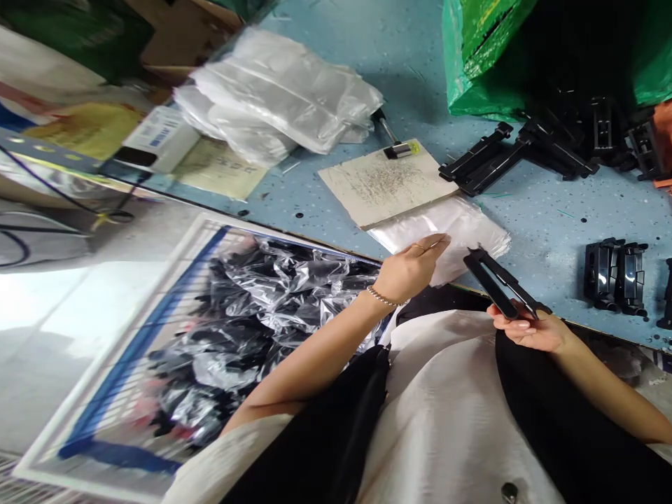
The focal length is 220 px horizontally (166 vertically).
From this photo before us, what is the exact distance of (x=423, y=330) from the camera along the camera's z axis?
15.95 inches

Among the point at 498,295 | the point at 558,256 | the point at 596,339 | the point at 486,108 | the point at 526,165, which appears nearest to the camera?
the point at 498,295

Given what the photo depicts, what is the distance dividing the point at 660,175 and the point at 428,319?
57.0cm

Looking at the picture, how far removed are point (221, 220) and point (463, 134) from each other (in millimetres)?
713

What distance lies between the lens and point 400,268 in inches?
11.91

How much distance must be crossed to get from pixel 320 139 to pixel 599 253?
52.7 centimetres

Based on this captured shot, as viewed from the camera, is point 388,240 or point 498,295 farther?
point 388,240

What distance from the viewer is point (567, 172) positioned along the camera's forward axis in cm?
26.9

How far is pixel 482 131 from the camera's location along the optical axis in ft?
1.19

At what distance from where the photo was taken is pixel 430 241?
0.31 m

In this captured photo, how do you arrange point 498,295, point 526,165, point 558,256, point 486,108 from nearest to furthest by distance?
point 498,295 < point 558,256 < point 526,165 < point 486,108

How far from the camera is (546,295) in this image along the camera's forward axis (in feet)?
0.89

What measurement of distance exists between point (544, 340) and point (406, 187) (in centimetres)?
38.9

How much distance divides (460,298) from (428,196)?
0.28 m

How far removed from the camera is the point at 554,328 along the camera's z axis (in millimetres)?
204

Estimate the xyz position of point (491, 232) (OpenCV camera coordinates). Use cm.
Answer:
(23.7, -4.6, 31.7)

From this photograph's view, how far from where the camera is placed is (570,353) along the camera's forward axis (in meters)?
0.20

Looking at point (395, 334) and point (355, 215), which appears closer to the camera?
point (355, 215)

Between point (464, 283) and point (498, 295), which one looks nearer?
point (498, 295)

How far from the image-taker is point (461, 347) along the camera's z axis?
0.32 meters

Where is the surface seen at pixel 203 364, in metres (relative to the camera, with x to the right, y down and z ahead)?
(-0.302, 0.389, 0.846)

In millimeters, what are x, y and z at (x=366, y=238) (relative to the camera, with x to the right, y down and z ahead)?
(45, -32, 428)

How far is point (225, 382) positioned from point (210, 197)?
2.041 feet
